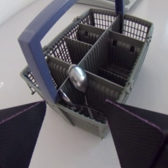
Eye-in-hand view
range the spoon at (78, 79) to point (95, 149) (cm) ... 14.2
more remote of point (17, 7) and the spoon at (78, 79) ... point (17, 7)
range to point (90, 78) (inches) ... 7.6
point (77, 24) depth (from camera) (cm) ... 26.0
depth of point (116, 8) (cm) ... 23.3
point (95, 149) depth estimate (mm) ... 228
